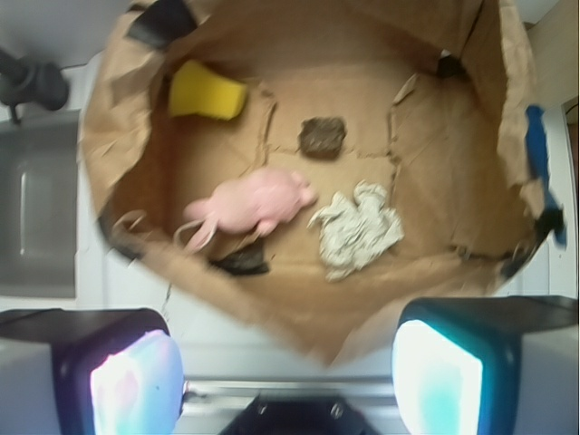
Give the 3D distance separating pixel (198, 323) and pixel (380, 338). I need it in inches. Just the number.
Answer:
6.7
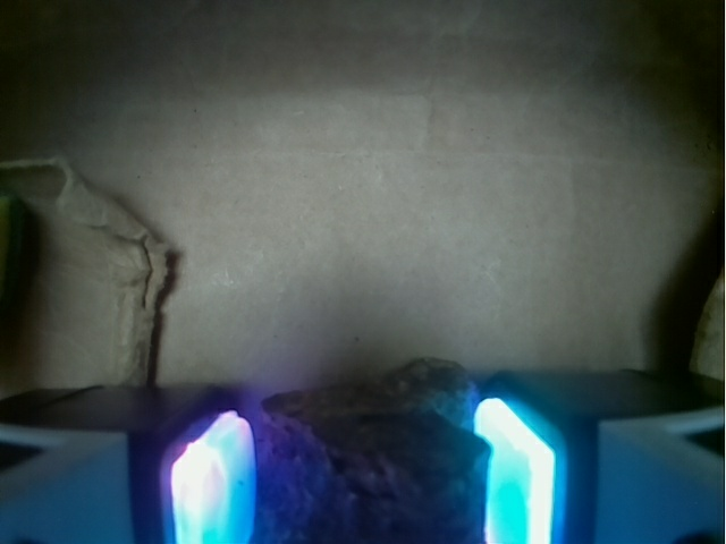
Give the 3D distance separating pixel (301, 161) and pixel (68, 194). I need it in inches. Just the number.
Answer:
1.6
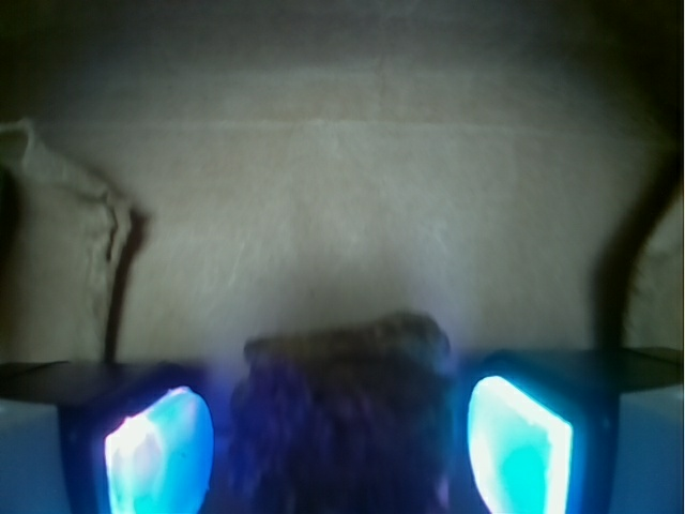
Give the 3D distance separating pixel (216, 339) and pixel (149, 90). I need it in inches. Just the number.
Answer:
2.0
